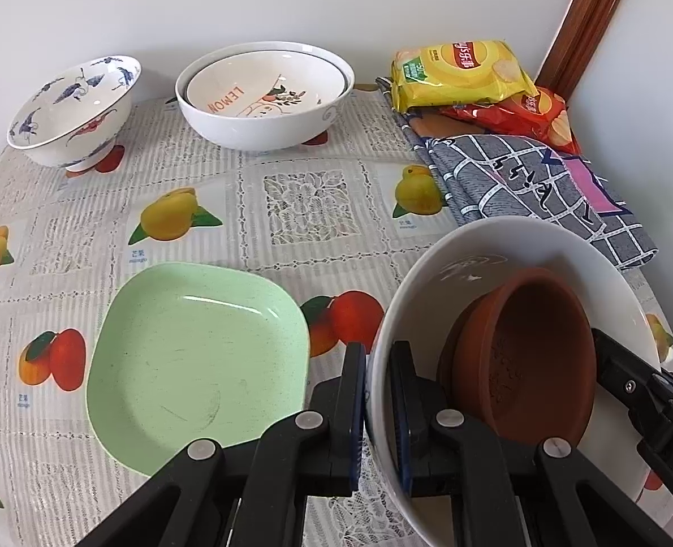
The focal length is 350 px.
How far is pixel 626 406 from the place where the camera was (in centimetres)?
9.2

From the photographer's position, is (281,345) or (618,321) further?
(281,345)

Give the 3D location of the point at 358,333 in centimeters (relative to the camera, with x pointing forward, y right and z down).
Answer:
(25.9, 1.6, 4.5)

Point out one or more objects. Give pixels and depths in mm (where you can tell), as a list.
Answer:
- brown clay saucer (529, 357): 115 mm
- green square plate (195, 362): 219 mm
- blue-patterned bowl (71, 113)
- fruit-print tablecloth (292, 204): 316 mm

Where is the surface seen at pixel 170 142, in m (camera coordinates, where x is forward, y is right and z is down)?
(0.348, -0.194, -0.147)

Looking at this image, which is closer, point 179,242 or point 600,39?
point 179,242

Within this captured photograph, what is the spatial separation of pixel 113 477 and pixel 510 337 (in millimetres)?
263

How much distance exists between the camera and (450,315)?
0.114m

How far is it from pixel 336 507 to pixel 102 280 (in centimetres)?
25.5

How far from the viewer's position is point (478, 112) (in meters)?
0.398

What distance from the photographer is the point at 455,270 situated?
0.111 metres

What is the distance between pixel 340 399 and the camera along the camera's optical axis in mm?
86

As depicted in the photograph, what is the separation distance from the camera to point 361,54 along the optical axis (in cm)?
44.0

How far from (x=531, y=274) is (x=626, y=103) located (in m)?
0.579

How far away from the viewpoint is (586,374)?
0.106 meters

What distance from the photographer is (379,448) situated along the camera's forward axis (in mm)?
77

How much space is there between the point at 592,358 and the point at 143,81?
551 mm
